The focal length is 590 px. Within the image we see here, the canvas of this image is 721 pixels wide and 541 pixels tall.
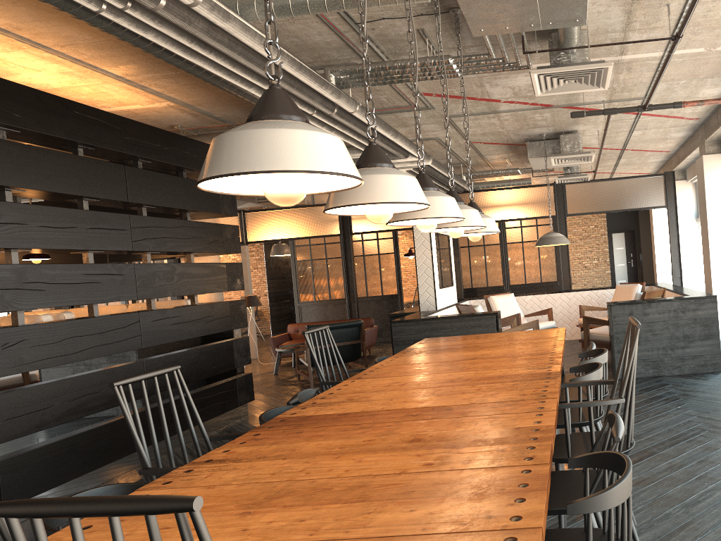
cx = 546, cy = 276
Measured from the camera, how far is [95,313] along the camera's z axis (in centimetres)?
435

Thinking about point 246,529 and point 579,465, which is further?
point 579,465

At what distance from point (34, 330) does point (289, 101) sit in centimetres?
364

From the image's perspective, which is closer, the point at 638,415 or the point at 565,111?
the point at 638,415

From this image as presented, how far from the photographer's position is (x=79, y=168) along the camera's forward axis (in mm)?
4170

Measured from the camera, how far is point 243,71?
151 inches

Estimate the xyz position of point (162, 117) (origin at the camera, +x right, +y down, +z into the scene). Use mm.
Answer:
(-3871, -1601, 5897)

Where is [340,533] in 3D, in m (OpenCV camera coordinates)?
(-0.43, 0.54, 1.23)

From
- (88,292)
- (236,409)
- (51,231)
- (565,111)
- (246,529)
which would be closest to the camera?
(246,529)

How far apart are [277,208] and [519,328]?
20.2 feet

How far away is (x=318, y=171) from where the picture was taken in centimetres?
126

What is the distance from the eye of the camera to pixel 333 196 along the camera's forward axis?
193cm

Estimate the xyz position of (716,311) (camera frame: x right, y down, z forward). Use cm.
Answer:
(182, 37, 627)

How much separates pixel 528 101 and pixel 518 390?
15.1 ft

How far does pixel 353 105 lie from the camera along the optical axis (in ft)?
15.7

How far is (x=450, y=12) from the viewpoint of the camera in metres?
4.02

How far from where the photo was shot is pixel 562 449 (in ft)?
8.83

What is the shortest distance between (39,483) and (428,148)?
5.92 metres

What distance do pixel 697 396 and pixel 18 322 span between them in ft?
16.6

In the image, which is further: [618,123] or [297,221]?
[297,221]

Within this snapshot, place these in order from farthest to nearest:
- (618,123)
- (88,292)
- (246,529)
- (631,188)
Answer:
(631,188) > (618,123) > (88,292) > (246,529)

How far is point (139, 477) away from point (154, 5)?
332 cm

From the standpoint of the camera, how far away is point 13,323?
3751mm
